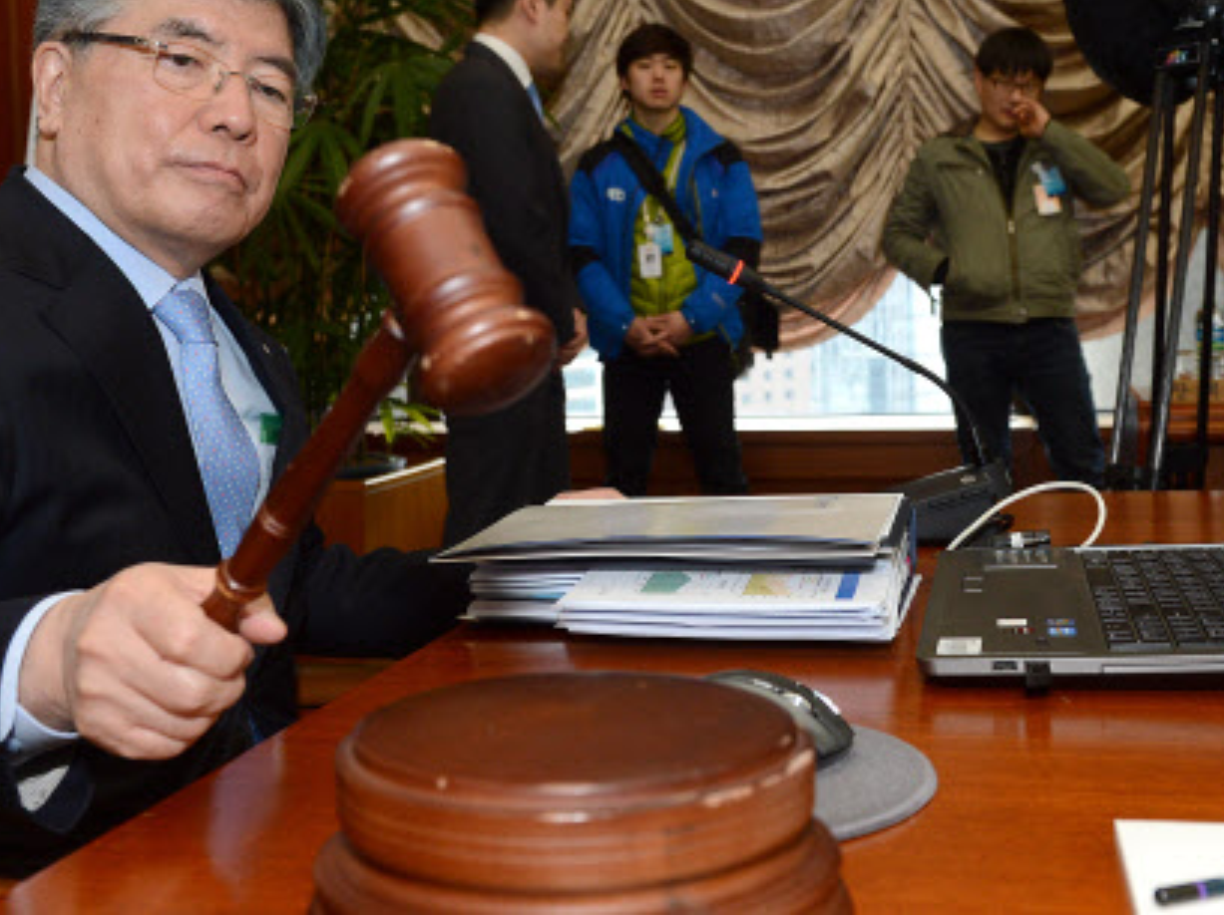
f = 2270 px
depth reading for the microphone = 5.9 ft.
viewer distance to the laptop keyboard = 4.6 ft.
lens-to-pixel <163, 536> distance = 4.7 ft.
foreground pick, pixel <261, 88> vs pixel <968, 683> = Pixel <968, 683>.
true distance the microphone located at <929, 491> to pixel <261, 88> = 2.0 ft.
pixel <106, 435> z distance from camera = 4.7 ft.
